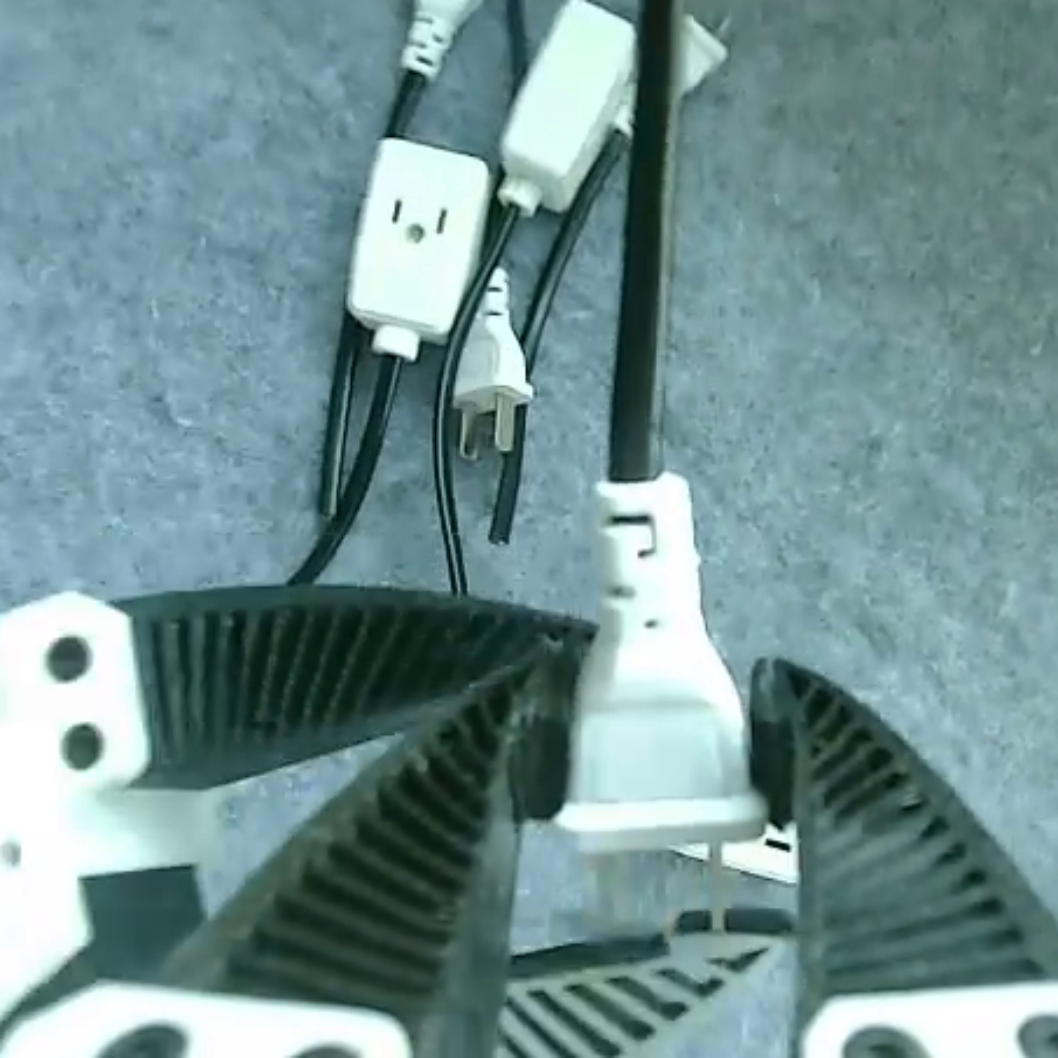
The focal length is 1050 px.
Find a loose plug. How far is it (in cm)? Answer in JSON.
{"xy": [496, 393], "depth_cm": 28.5}
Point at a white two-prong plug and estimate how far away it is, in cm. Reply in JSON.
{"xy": [652, 711], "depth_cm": 11.9}
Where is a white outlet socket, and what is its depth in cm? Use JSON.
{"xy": [416, 227], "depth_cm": 28.4}
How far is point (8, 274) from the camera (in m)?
0.295
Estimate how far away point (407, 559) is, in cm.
29.4
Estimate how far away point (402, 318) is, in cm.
28.3
